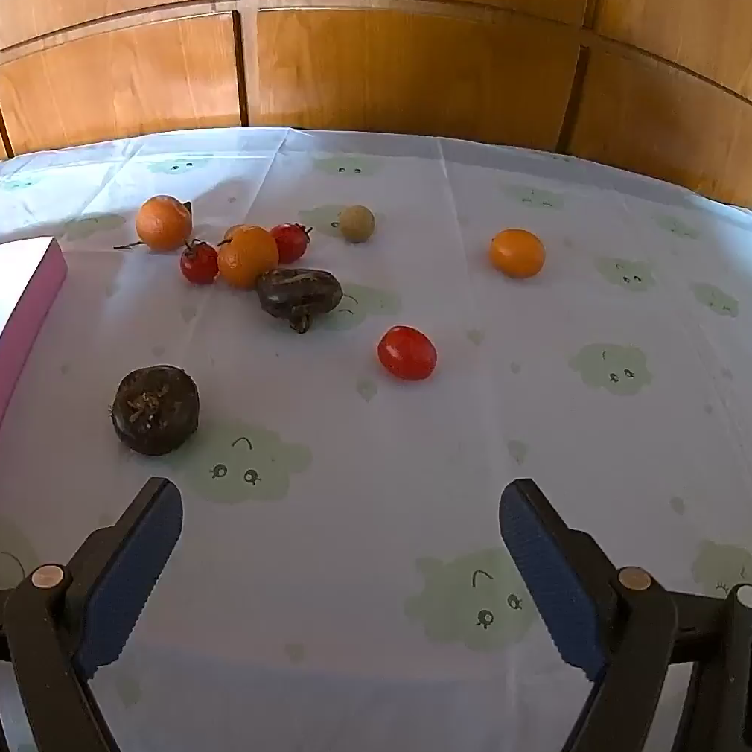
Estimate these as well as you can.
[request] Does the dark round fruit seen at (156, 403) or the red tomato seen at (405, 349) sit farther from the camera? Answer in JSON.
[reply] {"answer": "red tomato"}
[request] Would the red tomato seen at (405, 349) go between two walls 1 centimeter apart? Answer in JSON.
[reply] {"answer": false}
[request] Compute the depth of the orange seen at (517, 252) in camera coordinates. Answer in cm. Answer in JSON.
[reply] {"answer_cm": 28.8}
